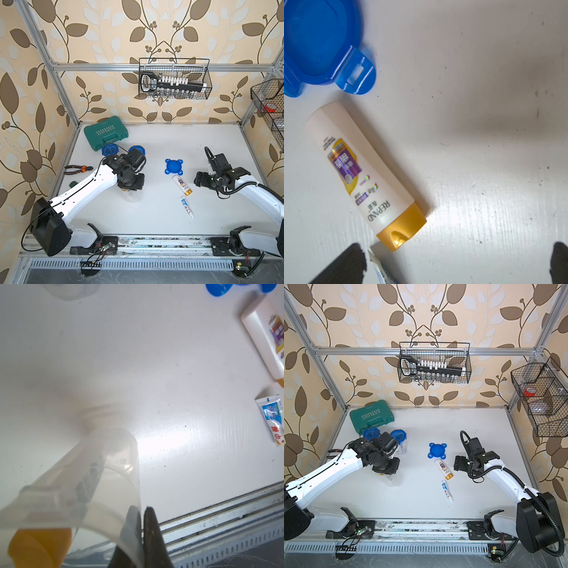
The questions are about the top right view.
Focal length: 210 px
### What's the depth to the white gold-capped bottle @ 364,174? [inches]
6.4

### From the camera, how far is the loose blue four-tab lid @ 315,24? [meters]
0.173

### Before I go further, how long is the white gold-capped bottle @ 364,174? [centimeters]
11.9

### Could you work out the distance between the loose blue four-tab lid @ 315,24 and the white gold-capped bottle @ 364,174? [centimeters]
12.3

